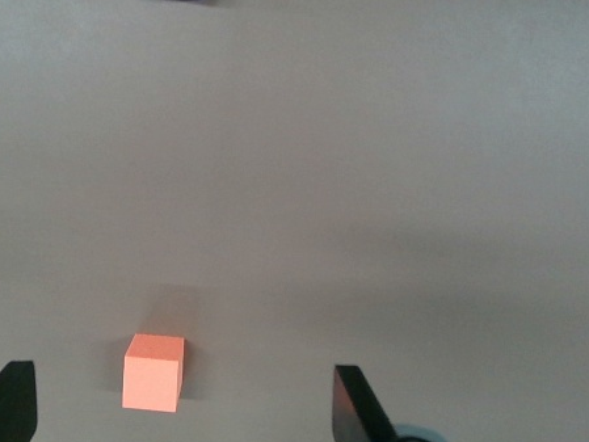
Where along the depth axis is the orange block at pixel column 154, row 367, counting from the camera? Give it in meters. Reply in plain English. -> The orange block at pixel column 154, row 367 sits 0.556 m from the camera.
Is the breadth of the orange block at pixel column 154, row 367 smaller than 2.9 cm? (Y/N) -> N
